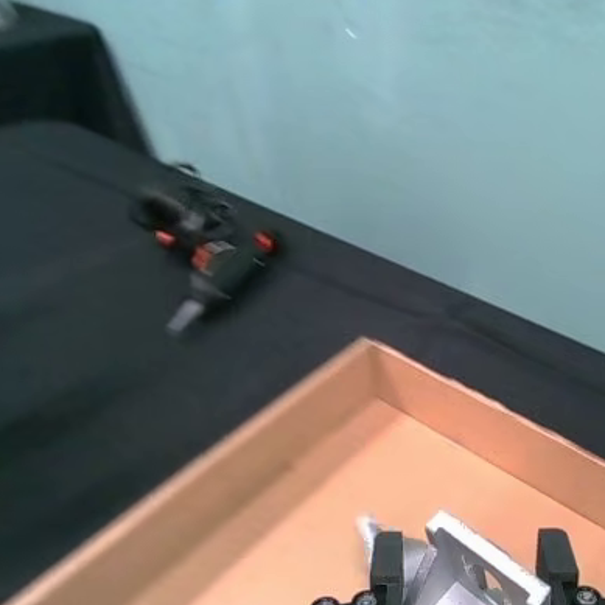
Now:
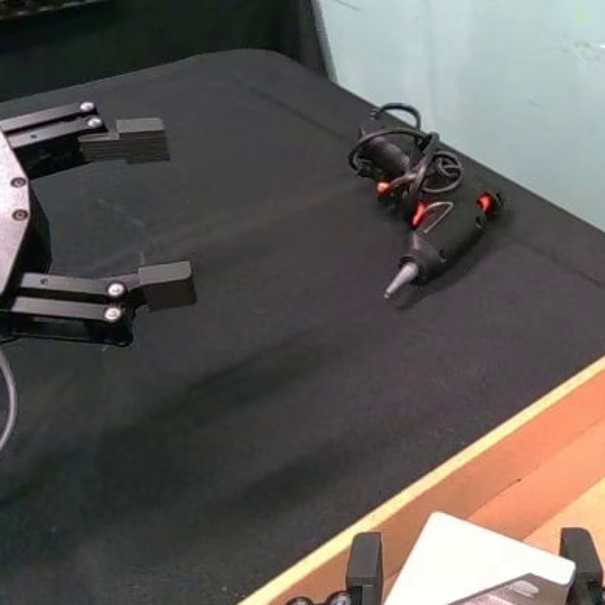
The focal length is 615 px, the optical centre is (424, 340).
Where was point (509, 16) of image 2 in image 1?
[296, 72]
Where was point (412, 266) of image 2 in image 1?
[196, 304]
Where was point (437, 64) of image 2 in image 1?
[241, 119]
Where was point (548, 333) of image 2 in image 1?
[320, 344]
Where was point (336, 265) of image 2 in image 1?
[127, 312]
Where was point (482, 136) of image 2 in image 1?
[293, 181]
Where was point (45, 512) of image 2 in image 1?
out of view
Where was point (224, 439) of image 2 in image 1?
[16, 482]
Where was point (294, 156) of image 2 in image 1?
[85, 218]
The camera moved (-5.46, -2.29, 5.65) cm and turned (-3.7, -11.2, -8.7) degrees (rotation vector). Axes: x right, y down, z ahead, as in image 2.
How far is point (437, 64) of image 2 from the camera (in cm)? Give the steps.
In image 1: (241, 119)
Lens distortion: small
With the camera's turn undone = (241, 119) rotated by (3.7, 11.2, 8.7) degrees = (400, 65)
Disparity in x = 400 - 437 = -37 px
Pixels from centre = 400 - 424 = -24 px
Depth = (focal length × move right - pixels from centre × move ahead) / disparity = (615 × (-5.46) - (-24) × 5.65) / (-37) = (-3357.9 - (-135.6)) / (-37) = -3222.3 / (-37) = 87.1 cm
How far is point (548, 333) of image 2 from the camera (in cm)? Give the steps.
In image 1: (320, 344)
Lens distortion: small
With the camera's turn undone = (320, 344) rotated by (3.7, 11.2, 8.7) degrees = (444, 298)
Disparity in x = 444 - 548 = -104 px
Pixels from centre = 444 - 424 = 20 px
Depth = (focal length × move right - pixels from centre × move ahead) / disparity = (615 × (-5.46) - 20 × 5.65) / (-104) = (-3357.9 - 113) / (-104) = -3470.9 / (-104) = 33.4 cm
